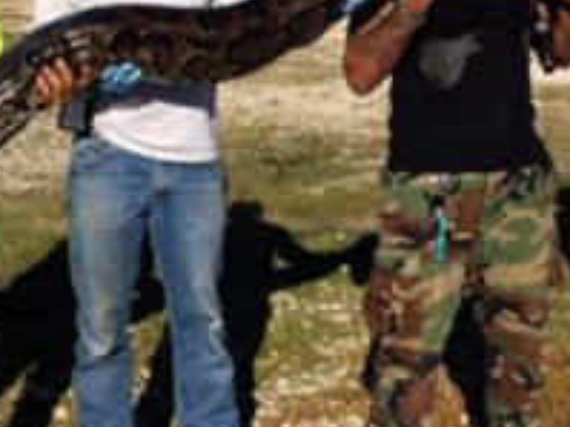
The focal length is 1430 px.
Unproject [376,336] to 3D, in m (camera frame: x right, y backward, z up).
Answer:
(0.35, -5.62, -0.48)

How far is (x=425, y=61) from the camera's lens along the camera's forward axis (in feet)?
17.6

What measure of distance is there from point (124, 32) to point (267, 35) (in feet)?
2.66

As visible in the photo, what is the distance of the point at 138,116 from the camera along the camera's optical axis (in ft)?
17.2

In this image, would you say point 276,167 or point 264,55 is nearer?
point 264,55

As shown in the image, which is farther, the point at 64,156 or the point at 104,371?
the point at 64,156

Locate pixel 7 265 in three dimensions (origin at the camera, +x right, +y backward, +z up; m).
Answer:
(-1.76, -9.04, -0.33)

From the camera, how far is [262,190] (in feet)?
36.6

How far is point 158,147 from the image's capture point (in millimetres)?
5206

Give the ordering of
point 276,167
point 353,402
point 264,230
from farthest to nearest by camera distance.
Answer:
point 276,167 → point 264,230 → point 353,402

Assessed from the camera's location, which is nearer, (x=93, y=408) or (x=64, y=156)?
(x=93, y=408)

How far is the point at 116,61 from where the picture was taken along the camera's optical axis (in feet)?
16.8

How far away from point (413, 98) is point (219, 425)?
146cm

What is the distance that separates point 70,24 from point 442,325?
180 cm

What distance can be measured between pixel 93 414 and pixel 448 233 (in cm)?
150

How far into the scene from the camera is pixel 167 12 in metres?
5.21

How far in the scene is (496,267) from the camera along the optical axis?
5.54 meters

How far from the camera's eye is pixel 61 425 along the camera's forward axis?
6626 mm

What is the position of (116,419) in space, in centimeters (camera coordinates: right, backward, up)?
(-64, -547, -78)

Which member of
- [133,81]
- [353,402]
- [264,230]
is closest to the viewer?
[133,81]

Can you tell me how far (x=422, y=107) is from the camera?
5380 mm

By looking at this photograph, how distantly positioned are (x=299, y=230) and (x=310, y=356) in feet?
8.37

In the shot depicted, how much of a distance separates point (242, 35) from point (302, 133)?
8.27 m
